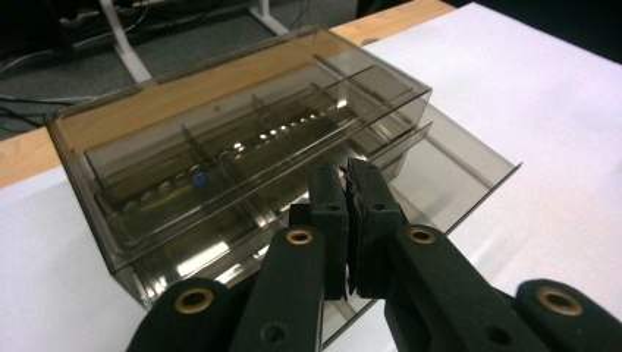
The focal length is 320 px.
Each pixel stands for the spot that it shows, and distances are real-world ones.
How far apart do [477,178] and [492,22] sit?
0.447 m

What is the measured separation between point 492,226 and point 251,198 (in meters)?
0.228

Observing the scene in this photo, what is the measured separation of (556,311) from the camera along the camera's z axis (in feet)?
0.179

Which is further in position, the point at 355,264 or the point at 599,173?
the point at 599,173

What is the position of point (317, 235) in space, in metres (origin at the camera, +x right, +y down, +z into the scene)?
(0.001, 0.014, 0.074)

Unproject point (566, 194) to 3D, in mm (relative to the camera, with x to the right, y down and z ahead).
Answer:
(256, 18, 315)

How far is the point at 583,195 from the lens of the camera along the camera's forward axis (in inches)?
12.43

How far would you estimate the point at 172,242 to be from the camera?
0.164 meters

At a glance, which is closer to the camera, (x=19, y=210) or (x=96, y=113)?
(x=96, y=113)

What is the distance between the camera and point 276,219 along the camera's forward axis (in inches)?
7.08

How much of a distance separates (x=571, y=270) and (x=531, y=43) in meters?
0.396

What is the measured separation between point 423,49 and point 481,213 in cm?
28.3

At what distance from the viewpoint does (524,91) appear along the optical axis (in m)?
0.419

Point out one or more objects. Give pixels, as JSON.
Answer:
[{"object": "smoky plastic organizer box", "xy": [242, 154]}]

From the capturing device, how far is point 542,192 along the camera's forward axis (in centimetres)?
31.5

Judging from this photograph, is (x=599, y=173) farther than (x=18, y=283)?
Yes

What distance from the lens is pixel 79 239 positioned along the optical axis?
10.10 inches

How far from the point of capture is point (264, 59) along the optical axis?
10.89 inches
